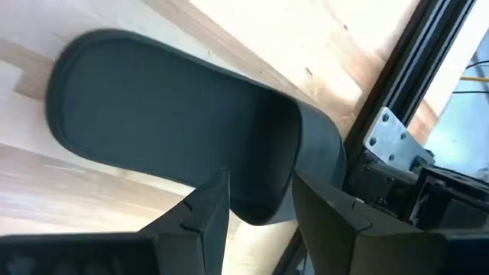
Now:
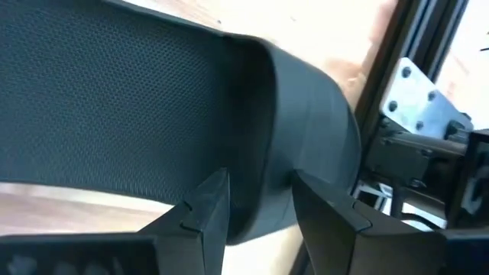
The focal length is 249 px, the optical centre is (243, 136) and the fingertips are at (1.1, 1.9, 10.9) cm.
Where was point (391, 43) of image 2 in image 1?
[377, 95]
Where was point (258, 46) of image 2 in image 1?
[289, 99]
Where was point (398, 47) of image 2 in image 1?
[382, 98]
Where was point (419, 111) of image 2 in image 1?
[392, 147]
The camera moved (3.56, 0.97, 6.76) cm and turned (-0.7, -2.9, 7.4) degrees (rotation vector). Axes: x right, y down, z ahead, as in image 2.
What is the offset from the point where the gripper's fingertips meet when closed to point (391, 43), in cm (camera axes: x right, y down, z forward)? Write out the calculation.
In image 1: (377, 95)
Lens distortion: small
With the camera's turn undone = (377, 95) rotated by (0.7, 2.9, -7.4) degrees = (387, 72)
Disparity in y = 72 - 43 = 29 px
Pixels from centre = 72 - 136 = -64 px
Depth = (focal length * move down - pixels from centre * move ahead) / disparity = (249 * 0.97 - (-64) * 6.76) / 29 = (241.53 - (-432.64)) / 29 = 674.17 / 29 = 23.2 cm
Right of the camera: about 14.0 cm
Down from the camera: about -8.8 cm
From the fingertips = (right, down, depth) - fingertips = (14.0, -8.8, 23.2) - (1.1, 1.9, 10.9) = (12.9, -10.7, 12.3) cm
Between the fingers? no
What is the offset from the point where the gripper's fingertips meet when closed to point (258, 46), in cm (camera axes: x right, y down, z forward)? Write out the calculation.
In image 1: (289, 99)
Lens distortion: small
With the camera's turn undone = (289, 99) rotated by (0.7, 2.9, -7.4) degrees = (297, 89)
Disparity in y = 89 - 46 = 43 px
Pixels from centre = 89 - 136 = -47 px
Depth = (focal length * move down - pixels from centre * move ahead) / disparity = (249 * 0.97 - (-47) * 6.76) / 43 = (241.53 - (-317.72)) / 43 = 559.25 / 43 = 13.0 cm
Right of the camera = (x - centre x) * depth / focal length = (258 - 243) * 13.0 / 249 = 0.8 cm
Down from the camera = (y - centre y) * depth / focal length = (46 - 136) * 13.0 / 249 = -4.7 cm
From the fingertips = (right, down, depth) - fingertips = (0.8, -4.7, 13.0) - (1.1, 1.9, 10.9) = (-0.3, -6.6, 2.1) cm
Between the fingers? no
